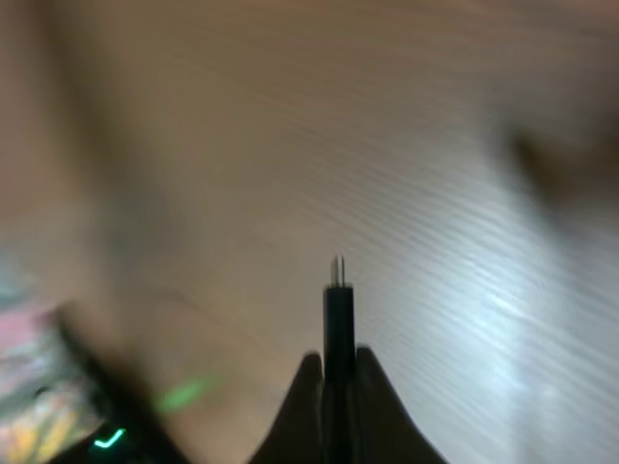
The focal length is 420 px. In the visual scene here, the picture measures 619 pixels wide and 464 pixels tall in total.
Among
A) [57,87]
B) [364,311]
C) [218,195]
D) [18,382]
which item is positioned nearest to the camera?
[364,311]

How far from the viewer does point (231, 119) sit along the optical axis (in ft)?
0.617

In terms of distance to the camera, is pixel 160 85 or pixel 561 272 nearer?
pixel 561 272

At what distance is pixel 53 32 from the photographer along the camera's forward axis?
0.904 ft

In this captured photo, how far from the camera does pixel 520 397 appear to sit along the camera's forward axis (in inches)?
5.39

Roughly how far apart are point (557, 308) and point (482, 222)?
3.3cm

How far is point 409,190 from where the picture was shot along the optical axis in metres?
0.140

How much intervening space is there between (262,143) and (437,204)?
3.22 inches

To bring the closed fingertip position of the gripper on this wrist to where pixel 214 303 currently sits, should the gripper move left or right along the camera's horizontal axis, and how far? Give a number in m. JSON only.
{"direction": "left", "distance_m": 0.059}

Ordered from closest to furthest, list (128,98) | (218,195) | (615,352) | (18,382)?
(615,352) → (218,195) → (128,98) → (18,382)

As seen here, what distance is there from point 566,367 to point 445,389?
4.7 cm

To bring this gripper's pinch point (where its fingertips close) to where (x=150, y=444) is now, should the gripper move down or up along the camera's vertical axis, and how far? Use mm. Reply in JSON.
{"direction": "down", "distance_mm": 161}

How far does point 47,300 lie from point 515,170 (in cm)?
54.3

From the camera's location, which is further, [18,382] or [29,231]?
[18,382]

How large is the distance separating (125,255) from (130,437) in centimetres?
19.9

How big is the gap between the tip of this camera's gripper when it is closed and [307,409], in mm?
23

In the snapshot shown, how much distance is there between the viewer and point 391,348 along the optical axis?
168 millimetres

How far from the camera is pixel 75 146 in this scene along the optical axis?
12.08 inches

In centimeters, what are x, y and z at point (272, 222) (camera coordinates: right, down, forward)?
(-1.6, -0.4, 19.1)

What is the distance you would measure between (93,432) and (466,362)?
41.4 centimetres

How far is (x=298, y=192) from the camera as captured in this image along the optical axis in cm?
17.5

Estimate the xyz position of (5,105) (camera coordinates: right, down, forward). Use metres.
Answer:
(-0.268, -0.113, 0.378)

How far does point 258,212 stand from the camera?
196 millimetres

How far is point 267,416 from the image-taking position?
0.826 ft

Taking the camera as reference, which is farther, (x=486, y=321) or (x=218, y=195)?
(x=218, y=195)

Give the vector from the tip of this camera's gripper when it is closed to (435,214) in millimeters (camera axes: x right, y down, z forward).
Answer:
(38, -40, 42)

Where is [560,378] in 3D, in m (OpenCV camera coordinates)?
(0.078, 0.045, 0.126)
